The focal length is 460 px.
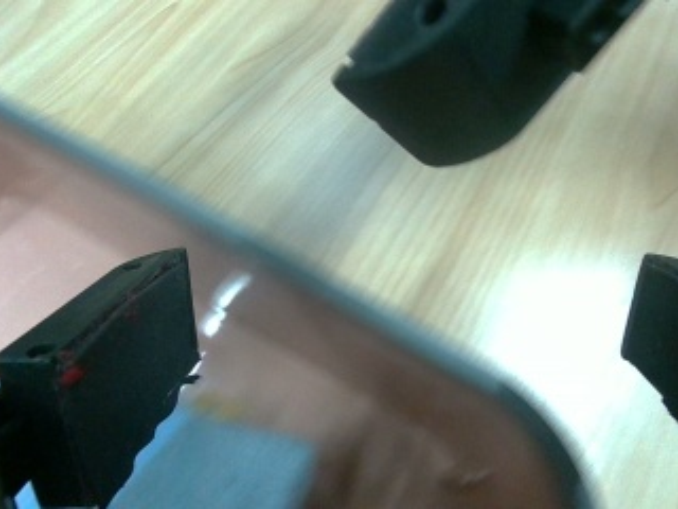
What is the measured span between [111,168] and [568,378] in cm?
22.8

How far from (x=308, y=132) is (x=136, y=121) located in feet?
0.284

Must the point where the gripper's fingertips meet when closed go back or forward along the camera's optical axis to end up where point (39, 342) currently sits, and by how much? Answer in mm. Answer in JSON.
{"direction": "back", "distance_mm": 54}

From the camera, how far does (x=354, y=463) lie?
0.571 ft

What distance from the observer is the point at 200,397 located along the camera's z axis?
0.601 feet

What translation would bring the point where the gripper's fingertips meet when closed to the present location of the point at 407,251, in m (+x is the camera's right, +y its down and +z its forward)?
(0.014, -0.008, 0.095)

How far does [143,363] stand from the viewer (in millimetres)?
70

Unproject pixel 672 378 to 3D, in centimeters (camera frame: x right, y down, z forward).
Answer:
(5.9, 2.2, 7.7)

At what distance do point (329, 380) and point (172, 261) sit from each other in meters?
0.120

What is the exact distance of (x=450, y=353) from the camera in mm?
189

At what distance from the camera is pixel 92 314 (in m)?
0.064

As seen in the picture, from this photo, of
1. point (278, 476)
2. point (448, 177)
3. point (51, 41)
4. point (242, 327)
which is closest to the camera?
point (278, 476)

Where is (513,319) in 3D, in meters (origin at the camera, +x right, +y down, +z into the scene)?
(0.076, 0.028, 0.194)

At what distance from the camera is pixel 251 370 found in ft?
0.616

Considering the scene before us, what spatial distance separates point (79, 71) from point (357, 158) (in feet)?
0.512

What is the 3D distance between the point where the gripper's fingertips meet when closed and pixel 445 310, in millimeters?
91

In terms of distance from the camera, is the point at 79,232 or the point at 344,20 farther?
the point at 344,20

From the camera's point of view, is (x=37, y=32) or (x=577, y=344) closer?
(x=577, y=344)

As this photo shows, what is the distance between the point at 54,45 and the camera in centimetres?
25.6

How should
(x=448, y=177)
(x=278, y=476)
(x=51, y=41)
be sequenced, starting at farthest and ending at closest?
(x=51, y=41)
(x=448, y=177)
(x=278, y=476)

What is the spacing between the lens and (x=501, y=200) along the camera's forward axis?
217 mm

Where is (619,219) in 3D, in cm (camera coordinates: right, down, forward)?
(13.5, -1.7, 21.2)

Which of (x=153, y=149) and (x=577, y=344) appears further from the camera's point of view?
(x=153, y=149)

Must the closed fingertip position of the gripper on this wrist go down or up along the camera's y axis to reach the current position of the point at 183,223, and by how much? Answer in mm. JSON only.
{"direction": "up", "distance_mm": 21}

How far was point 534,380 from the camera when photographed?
0.184m

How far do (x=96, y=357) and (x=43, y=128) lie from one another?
0.223 m

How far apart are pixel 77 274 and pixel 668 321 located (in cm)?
21.1
